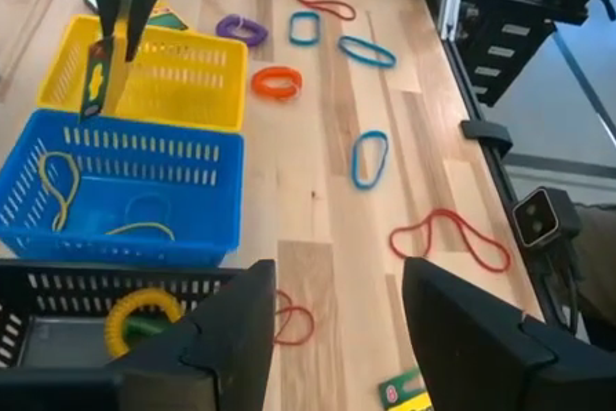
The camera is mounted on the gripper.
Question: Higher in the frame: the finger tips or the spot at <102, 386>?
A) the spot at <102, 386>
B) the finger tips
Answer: B) the finger tips

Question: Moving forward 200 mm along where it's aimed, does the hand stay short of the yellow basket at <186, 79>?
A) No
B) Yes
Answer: B) Yes

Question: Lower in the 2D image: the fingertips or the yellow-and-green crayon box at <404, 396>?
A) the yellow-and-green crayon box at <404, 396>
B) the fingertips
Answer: A) the yellow-and-green crayon box at <404, 396>

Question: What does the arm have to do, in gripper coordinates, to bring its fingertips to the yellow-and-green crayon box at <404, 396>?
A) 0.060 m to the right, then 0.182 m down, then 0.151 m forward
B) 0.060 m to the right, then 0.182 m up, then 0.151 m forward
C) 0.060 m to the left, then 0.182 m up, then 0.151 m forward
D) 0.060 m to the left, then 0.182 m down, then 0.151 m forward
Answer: A) 0.060 m to the right, then 0.182 m down, then 0.151 m forward

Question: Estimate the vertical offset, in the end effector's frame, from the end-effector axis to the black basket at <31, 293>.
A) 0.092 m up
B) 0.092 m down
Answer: B) 0.092 m down

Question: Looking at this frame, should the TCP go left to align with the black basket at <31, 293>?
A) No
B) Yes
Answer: B) Yes

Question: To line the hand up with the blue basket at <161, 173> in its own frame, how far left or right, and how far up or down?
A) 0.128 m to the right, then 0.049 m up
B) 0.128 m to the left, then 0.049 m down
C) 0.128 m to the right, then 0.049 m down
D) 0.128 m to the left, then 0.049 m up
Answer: B) 0.128 m to the left, then 0.049 m down

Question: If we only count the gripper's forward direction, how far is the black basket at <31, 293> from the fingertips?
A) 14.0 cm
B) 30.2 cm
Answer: A) 14.0 cm

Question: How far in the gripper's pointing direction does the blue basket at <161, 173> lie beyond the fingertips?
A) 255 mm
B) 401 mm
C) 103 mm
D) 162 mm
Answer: A) 255 mm

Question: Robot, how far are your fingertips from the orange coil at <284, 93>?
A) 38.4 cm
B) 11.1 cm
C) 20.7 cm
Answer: A) 38.4 cm

